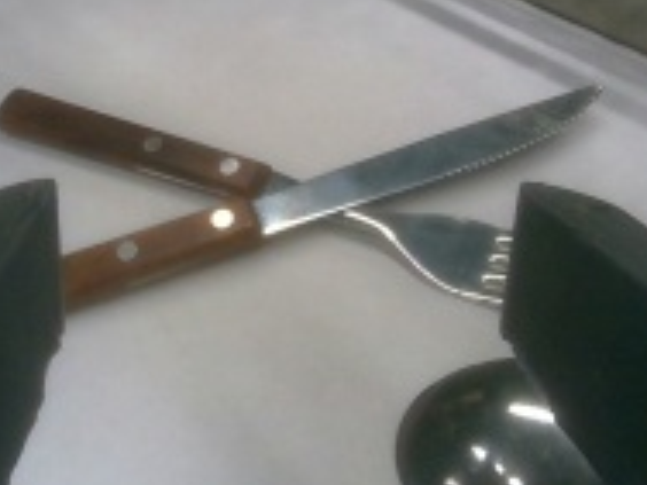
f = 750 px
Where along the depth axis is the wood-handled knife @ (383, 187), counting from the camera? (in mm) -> 213 mm.
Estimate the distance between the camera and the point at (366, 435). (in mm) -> 182 mm.
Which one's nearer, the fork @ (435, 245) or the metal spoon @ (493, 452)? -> The metal spoon.
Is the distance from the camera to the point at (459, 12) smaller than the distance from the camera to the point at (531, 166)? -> No.
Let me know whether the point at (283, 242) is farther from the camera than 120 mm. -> Yes.
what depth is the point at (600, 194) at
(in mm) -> 218 mm.
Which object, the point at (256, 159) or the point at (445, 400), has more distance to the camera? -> The point at (256, 159).
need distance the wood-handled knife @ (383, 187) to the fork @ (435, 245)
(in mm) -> 21 mm.
